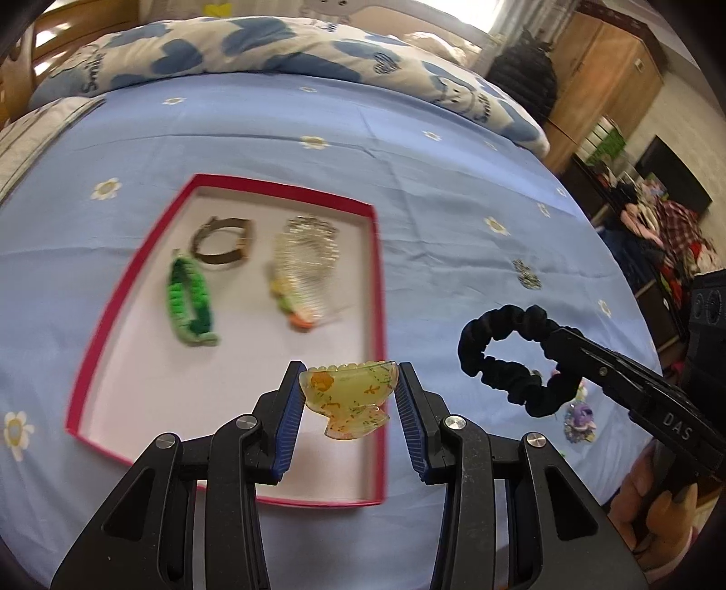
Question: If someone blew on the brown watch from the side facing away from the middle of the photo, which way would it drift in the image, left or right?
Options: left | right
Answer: right

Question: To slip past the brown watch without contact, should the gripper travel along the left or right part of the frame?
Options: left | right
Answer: right

